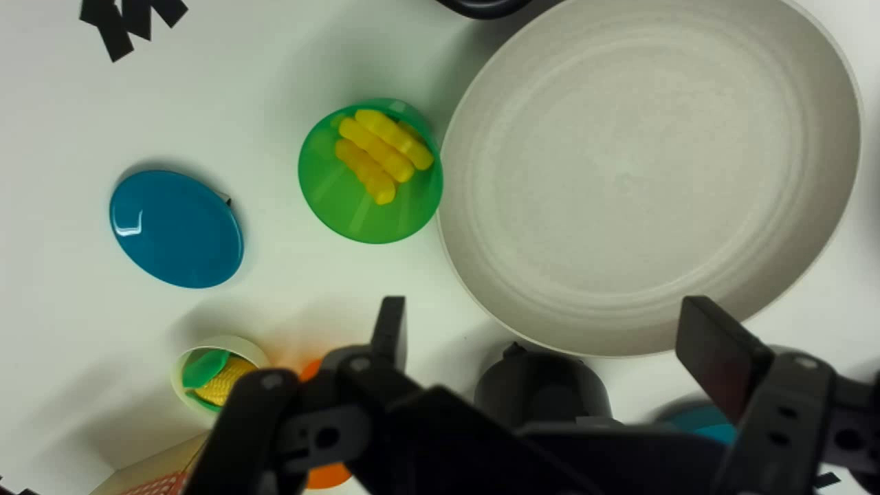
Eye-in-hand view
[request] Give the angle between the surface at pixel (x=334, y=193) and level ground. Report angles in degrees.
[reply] 54
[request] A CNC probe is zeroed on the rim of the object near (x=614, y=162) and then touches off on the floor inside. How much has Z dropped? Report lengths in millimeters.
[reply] 29
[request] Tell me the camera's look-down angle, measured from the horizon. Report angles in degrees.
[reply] 61
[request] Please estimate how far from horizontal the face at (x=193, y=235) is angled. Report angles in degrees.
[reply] 2
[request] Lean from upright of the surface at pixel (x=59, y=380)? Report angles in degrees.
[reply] 90
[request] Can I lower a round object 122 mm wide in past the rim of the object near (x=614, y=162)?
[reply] yes
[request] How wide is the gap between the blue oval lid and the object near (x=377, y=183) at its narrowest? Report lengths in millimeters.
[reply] 110
